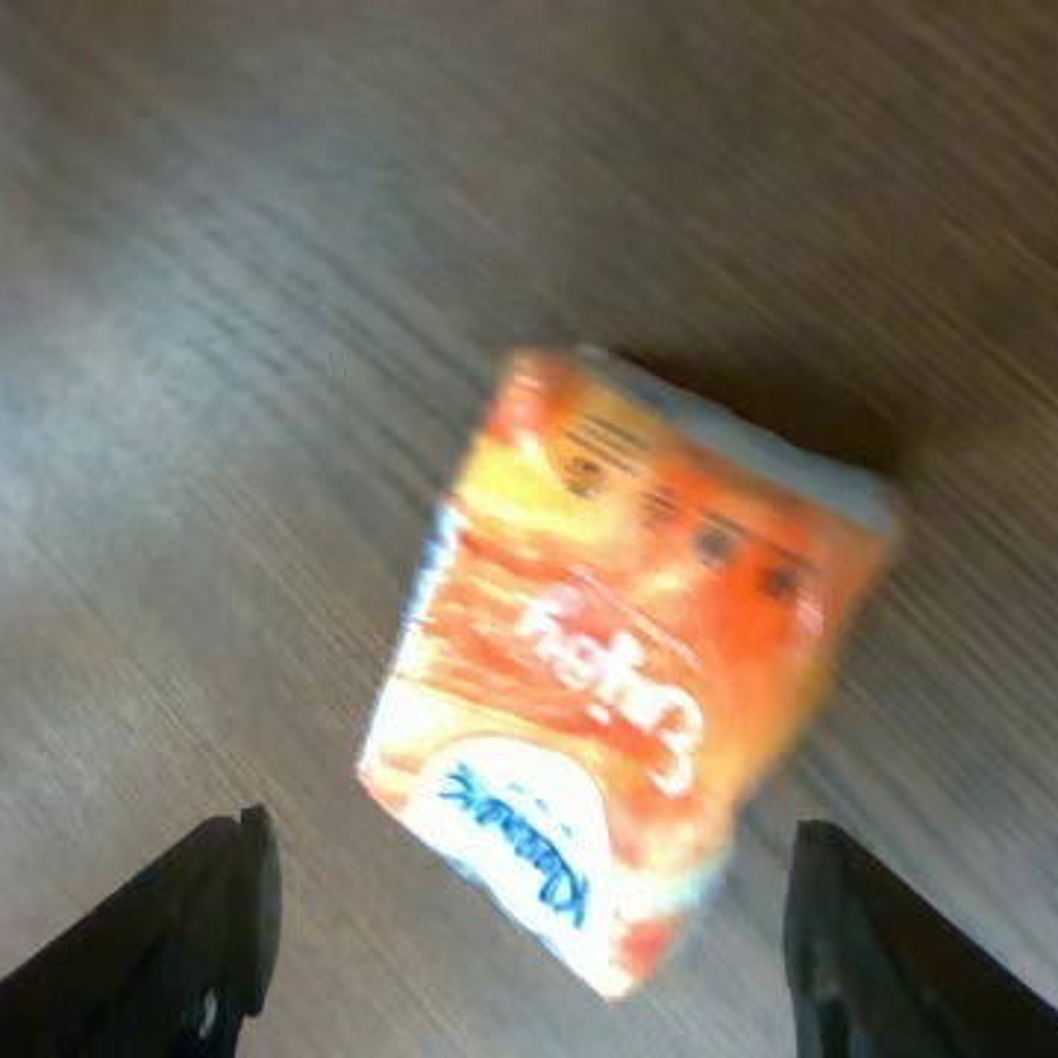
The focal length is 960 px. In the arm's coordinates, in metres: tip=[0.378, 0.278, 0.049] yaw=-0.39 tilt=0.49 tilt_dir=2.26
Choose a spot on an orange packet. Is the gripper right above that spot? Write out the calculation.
Orange packet: pixel (653, 559)
Going straight down, the gripper lands at: (594, 770)
Gap right in the picture ≈ 0.006 m
Gap up in the picture ≈ 0.026 m
Picture right, in the arm's axes = (cos(yaw), sin(yaw)) = (cos(-0.39), sin(-0.39)) = (0.925, -0.380)
Picture up, in the arm's axes = (-sin(yaw), cos(yaw)) = (0.380, 0.925)
Move = gap right × picture right + gap up × picture up = 0.006 × (0.925, -0.380) + 0.026 × (0.380, 0.925) = (0.015, 0.022) m
Target = tip + move = (0.378, 0.278) + (0.015, 0.022) = (0.393, 0.300) m
Distance to move = √(0.015² + 0.022²) = 0.027 m
Lined up (within 0.02 m)? 0.027 ≥ 0.02, so no
